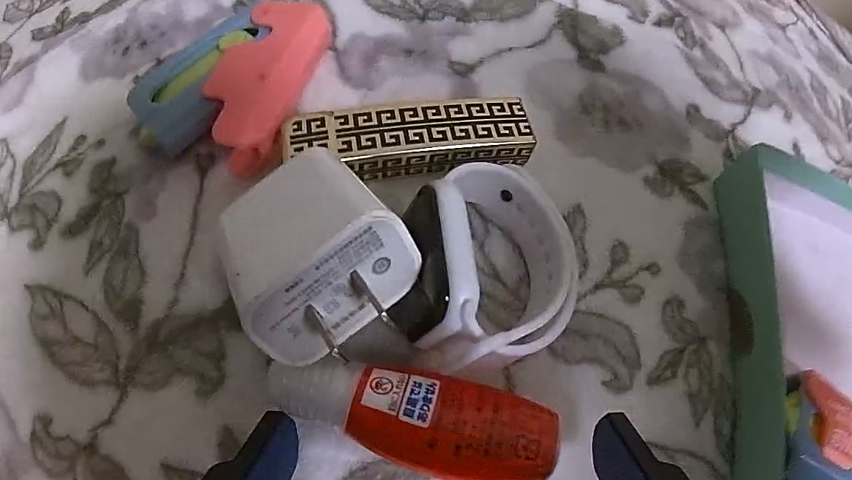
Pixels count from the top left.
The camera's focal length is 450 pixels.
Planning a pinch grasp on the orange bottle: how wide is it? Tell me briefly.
It's about 24 millimeters across.
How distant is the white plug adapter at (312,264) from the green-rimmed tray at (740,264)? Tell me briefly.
About 145 millimeters, straight-line.
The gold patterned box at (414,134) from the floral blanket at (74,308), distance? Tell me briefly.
Close to 127 millimeters.
